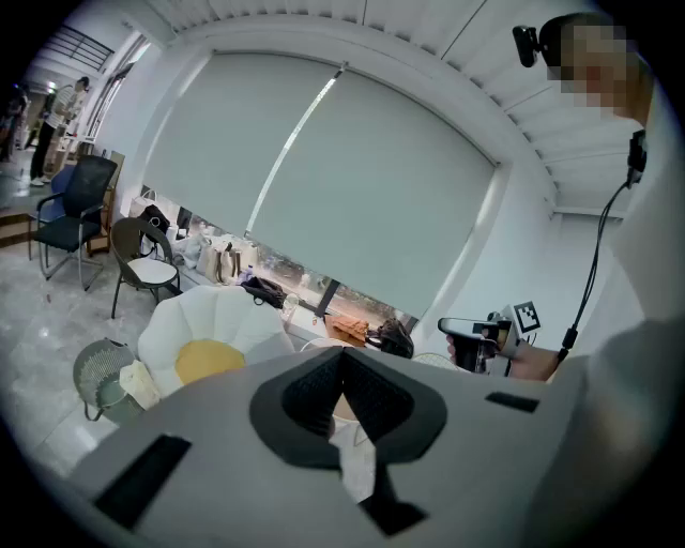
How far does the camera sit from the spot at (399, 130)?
About 107.5 centimeters.
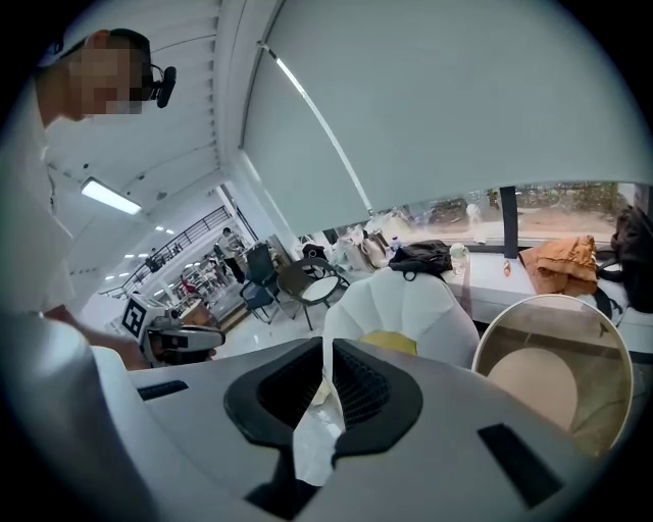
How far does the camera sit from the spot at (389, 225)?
About 132.1 centimeters.
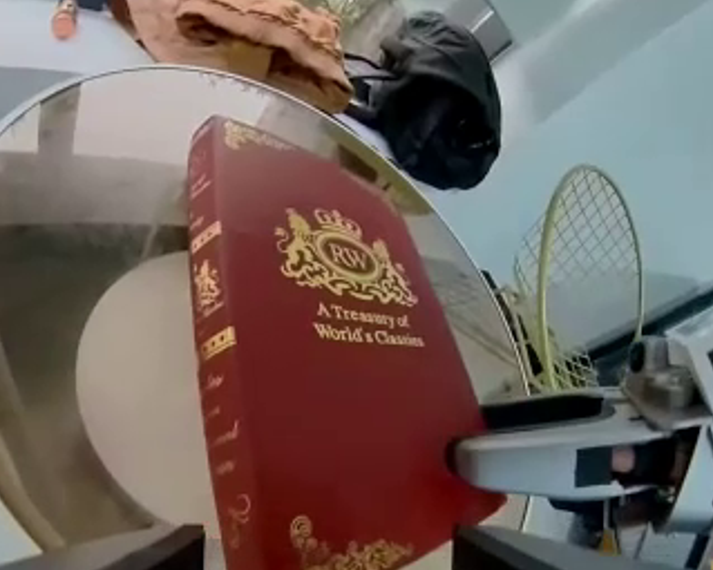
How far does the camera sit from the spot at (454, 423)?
About 18.3 centimeters.
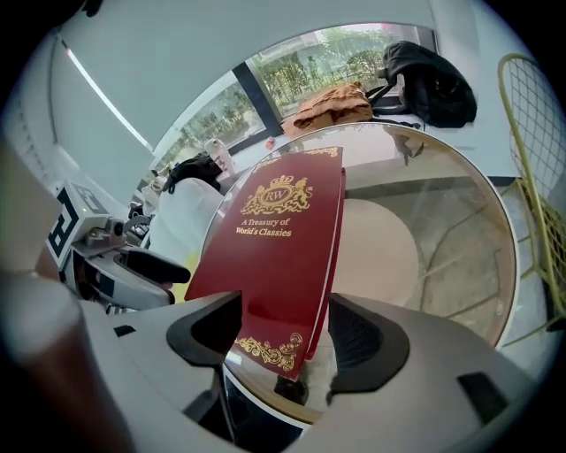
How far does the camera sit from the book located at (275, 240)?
About 11.5 centimeters.
